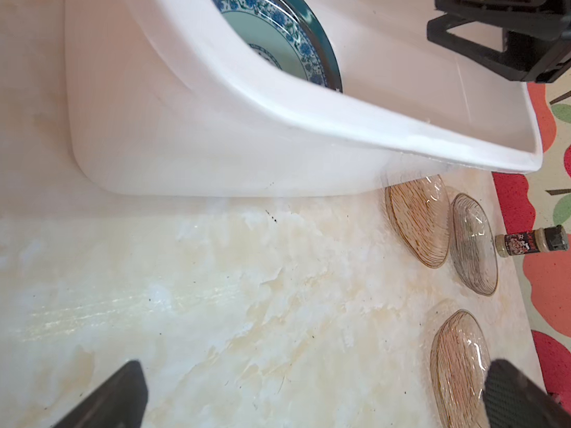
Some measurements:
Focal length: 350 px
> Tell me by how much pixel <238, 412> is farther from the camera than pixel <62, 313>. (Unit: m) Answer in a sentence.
Taking pixel <62, 313> as the reference, pixel <238, 412> is farther away by 0.053 meters.
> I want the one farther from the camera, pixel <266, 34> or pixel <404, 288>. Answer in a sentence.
Comparing pixel <404, 288> and pixel <266, 34>, the more distant object is pixel <404, 288>.
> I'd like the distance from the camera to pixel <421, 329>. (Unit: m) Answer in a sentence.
From the lens, pixel <421, 329> is about 0.422 meters away.
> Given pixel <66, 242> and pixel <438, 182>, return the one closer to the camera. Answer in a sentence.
Of pixel <66, 242> and pixel <438, 182>, nearest the camera position is pixel <66, 242>.
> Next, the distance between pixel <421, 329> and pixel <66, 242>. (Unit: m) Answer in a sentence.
The 3D distance between pixel <421, 329> and pixel <66, 242> comes to 0.372 meters.
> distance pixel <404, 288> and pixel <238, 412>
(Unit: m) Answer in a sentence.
Pixel <404, 288> and pixel <238, 412> are 0.238 meters apart.
